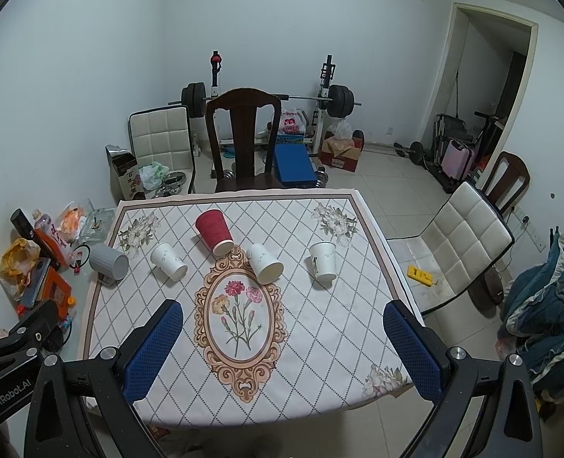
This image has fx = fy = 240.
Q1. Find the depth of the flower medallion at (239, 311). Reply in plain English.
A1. The flower medallion at (239, 311) lies at roughly 54.5 cm from the camera.

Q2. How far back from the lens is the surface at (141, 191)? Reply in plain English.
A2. The distance from the camera to the surface at (141, 191) comes out to 118.4 cm.

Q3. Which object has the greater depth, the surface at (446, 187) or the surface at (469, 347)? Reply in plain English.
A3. As for the surface at (446, 187) and the surface at (469, 347), the farther away is the surface at (446, 187).

